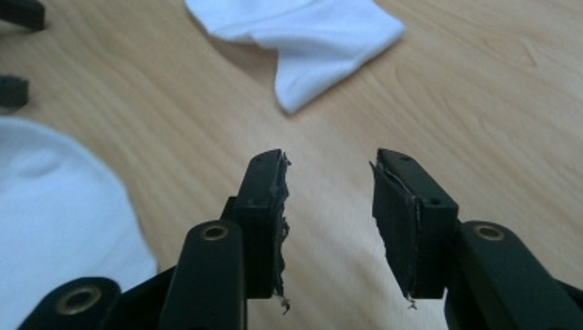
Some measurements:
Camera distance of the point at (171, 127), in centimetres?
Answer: 20.1
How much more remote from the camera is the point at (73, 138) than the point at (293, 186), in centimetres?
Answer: 4.0
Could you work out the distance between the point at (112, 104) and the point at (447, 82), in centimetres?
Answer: 20.4
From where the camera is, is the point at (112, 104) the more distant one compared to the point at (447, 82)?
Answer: yes
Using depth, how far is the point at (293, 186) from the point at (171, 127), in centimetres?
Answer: 8.5
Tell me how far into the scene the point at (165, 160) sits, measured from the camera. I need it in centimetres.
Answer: 19.1
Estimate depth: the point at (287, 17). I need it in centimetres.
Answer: 20.2
